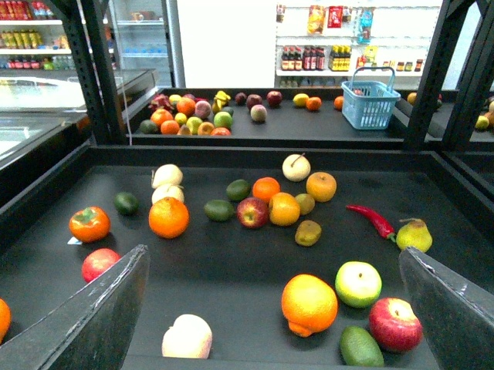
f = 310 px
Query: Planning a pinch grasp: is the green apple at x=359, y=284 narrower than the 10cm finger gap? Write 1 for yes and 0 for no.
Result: 1
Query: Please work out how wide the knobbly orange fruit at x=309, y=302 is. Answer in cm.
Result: Around 9.5cm
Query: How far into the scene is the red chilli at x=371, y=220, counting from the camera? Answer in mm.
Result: Around 794mm
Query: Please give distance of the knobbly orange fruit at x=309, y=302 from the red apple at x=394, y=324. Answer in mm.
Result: Around 137mm
